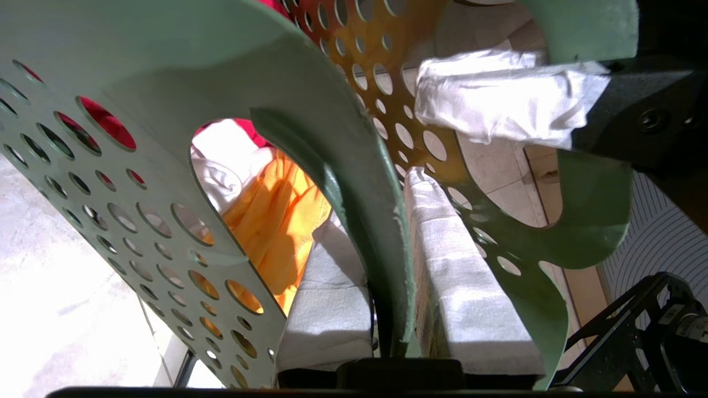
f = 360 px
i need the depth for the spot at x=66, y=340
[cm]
roughly 61.0 centimetres
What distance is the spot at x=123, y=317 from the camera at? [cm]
roughly 64.7 centimetres
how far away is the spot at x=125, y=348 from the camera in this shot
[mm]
roughly 641 millimetres
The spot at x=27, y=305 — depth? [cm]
roughly 59.8 centimetres
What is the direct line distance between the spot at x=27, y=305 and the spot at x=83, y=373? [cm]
roughly 14.8 centimetres
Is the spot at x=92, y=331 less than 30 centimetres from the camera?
no
